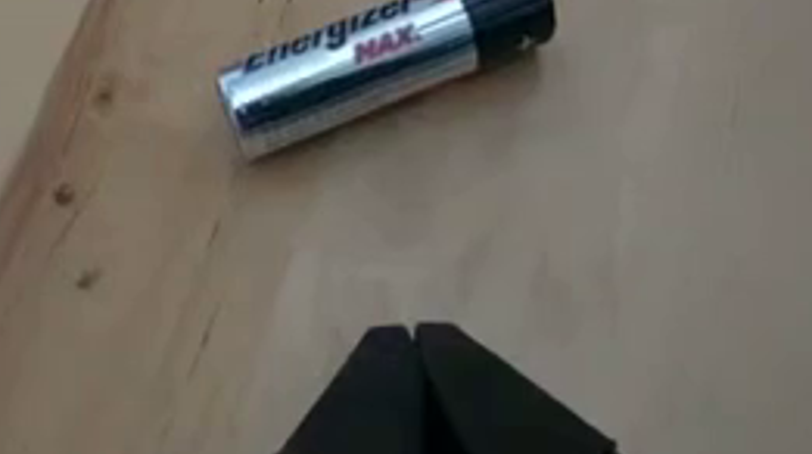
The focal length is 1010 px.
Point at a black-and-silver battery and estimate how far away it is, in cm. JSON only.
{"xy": [434, 35], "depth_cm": 14.4}
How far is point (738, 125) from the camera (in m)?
0.146
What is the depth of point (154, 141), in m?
0.153
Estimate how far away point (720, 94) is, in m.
0.148
